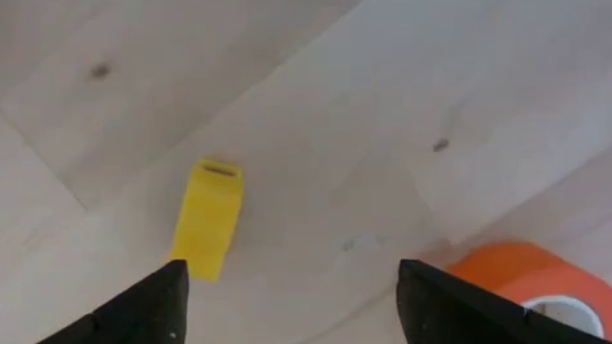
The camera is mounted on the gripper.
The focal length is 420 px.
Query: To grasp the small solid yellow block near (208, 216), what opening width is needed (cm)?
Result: Somewhere near 1.7 cm.
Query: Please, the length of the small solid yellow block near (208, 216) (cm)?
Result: Roughly 3.9 cm.
